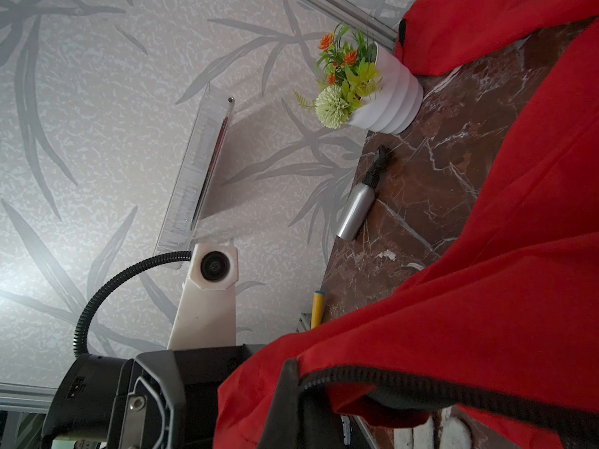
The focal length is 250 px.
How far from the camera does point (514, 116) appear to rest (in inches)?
11.41

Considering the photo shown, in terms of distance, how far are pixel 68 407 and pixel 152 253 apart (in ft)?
1.527

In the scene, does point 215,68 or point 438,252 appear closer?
point 438,252

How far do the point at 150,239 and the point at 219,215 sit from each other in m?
0.169

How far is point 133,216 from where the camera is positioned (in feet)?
1.915

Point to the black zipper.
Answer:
(413, 389)

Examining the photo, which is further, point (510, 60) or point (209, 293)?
point (510, 60)

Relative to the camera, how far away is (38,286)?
55.2cm

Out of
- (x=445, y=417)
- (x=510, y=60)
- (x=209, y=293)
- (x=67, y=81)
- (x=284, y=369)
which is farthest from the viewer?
(x=67, y=81)

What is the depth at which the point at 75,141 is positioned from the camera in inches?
21.12

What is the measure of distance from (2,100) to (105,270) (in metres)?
0.370

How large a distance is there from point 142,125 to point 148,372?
0.590m

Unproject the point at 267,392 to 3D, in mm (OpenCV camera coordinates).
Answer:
(-14, 69, 110)

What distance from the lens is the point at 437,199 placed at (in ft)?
1.197

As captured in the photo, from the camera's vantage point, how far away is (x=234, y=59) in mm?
598

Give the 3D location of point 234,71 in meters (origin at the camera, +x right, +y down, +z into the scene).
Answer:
(-0.155, -0.341, 0.601)

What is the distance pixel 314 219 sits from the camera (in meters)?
0.692

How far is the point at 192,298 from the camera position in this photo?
181 mm
